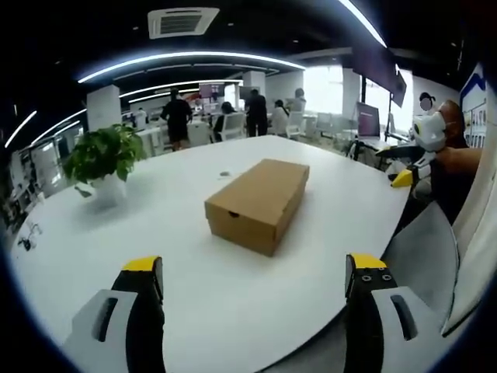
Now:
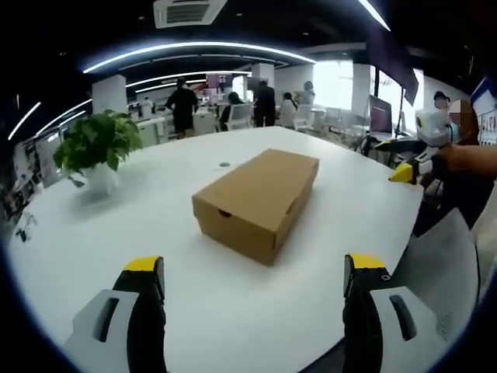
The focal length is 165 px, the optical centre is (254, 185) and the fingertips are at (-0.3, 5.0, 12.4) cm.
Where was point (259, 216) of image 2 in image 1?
[261, 214]
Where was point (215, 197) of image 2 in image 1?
[224, 201]
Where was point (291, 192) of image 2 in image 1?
[286, 195]
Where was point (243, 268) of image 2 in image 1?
[248, 260]
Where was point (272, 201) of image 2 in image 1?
[271, 203]
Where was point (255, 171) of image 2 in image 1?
[255, 179]
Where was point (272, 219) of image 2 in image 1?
[272, 215]
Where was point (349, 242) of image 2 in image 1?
[342, 236]
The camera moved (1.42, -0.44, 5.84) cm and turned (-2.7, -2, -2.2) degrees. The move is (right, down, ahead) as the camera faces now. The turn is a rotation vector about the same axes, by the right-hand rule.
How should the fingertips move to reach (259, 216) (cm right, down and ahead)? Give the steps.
Same point in image 1: (261, 214)
Lens distortion: too large to triangulate
Estimated depth: about 22.3 cm
Right of the camera = (x - centre x) * depth / focal length = (259 - 254) * 22.3 / 165 = 0.7 cm
Down from the camera = (y - centre y) * depth / focal length = (216 - 185) * 22.3 / 165 = 4.2 cm
Offset = (right, down, depth) - fingertips = (0.7, 4.2, 22.3) - (-0.3, 5.0, 12.4) = (1.0, -0.8, 9.9) cm
Would closing now pinch that exact spot? no
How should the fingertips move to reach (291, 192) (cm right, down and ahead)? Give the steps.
Same point in image 1: (286, 195)
Lens distortion: small
Without the rotation = (286, 195) rotated by (2.7, 2, 2.2) degrees = (292, 189)
Shift in y = 189 - 192 = -3 px, too small to triangulate
Estimated depth: about 27.7 cm
Right of the camera = (x - centre x) * depth / focal length = (291 - 254) * 27.7 / 165 = 6.2 cm
Down from the camera = (y - centre y) * depth / focal length = (192 - 185) * 27.7 / 165 = 1.2 cm
Offset = (right, down, depth) - fingertips = (6.2, 1.2, 27.7) - (-0.3, 5.0, 12.4) = (6.5, -3.8, 15.3) cm
Would closing now pinch that exact spot? no
